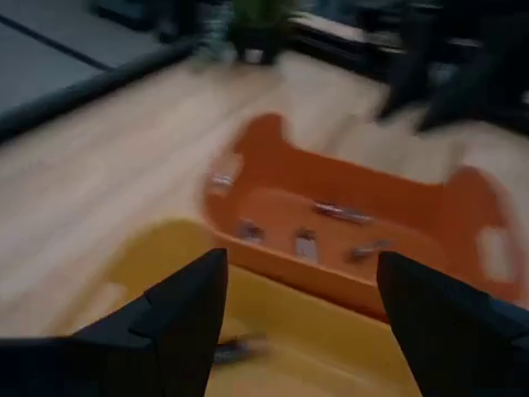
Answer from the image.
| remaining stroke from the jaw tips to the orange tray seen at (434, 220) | 18.9 centimeters |
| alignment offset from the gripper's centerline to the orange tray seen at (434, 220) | 13.3 centimeters to the right / 6.5 centimeters down |
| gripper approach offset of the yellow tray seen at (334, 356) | 8.8 centimeters |
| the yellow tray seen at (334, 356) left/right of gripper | right |
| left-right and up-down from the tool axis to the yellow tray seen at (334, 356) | 3.2 centimeters to the right / 12.0 centimeters down |
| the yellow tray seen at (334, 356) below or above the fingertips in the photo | below |
